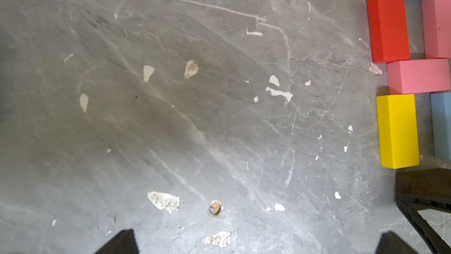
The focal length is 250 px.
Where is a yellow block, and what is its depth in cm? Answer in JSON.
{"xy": [396, 106], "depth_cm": 22.1}
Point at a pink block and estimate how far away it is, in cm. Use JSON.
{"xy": [441, 34], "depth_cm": 24.2}
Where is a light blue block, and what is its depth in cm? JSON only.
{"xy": [448, 104], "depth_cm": 24.0}
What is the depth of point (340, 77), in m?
0.222
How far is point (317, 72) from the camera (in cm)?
21.6
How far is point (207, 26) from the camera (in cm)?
18.9
